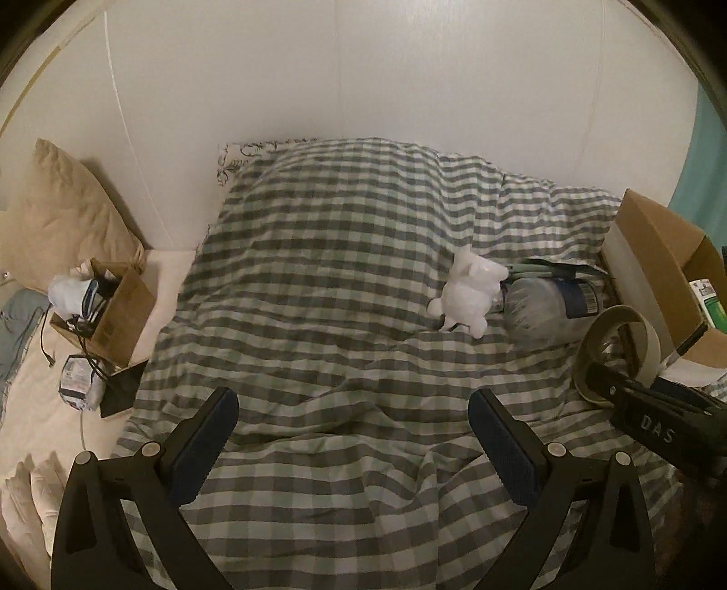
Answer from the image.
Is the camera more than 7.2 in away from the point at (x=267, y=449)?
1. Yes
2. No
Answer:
2. No
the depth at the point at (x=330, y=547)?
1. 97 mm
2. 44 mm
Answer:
1. 97 mm
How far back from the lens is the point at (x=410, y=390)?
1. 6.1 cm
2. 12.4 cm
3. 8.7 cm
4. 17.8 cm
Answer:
4. 17.8 cm
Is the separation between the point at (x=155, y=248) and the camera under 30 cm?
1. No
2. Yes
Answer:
1. No
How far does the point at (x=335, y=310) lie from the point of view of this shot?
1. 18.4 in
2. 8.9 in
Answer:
2. 8.9 in
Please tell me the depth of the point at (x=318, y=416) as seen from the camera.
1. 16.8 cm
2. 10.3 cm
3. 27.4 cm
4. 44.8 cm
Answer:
1. 16.8 cm
